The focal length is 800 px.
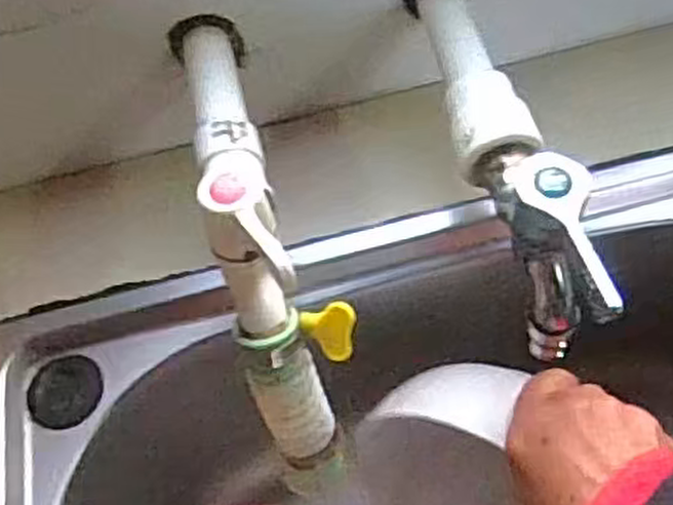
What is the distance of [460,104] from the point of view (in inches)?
14.74

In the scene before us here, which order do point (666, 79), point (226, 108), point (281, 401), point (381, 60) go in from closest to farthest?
point (281, 401) → point (226, 108) → point (381, 60) → point (666, 79)

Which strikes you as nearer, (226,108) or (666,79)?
(226,108)

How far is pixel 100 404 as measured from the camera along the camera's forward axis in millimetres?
421

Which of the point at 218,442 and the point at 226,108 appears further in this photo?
the point at 218,442

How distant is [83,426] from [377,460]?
174 millimetres

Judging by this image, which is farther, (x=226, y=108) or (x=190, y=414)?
(x=190, y=414)

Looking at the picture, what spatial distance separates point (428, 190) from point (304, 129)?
0.284 feet

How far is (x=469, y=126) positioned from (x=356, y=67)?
0.453 feet

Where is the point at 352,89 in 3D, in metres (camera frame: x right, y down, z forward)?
(0.010, -0.098, 0.484)

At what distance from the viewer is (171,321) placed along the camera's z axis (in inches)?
17.38

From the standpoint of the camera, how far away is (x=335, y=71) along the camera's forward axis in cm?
48.4

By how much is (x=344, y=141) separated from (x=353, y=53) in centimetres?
5.3

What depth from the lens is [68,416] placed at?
0.420m

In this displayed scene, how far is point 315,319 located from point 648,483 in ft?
0.485

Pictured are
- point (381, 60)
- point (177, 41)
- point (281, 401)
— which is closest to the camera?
point (281, 401)

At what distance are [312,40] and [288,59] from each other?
18 mm

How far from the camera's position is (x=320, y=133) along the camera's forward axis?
48.5cm

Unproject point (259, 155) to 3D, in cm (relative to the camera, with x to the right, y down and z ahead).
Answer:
(-3.6, -4.5, 37.3)

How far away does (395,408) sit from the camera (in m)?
0.428

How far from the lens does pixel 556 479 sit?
33.6 cm

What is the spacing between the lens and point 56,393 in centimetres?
42.5

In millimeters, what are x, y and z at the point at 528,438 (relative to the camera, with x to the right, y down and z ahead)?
(85, 82, 350)
